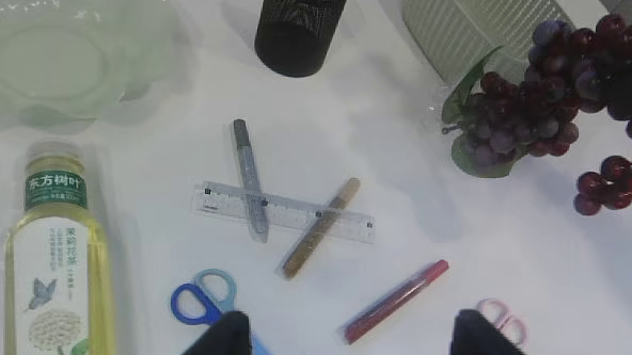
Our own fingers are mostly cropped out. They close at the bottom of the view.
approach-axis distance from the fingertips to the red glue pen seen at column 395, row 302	30.1 cm.
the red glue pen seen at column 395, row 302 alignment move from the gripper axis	Right: 4.2 cm, down: 17.1 cm.
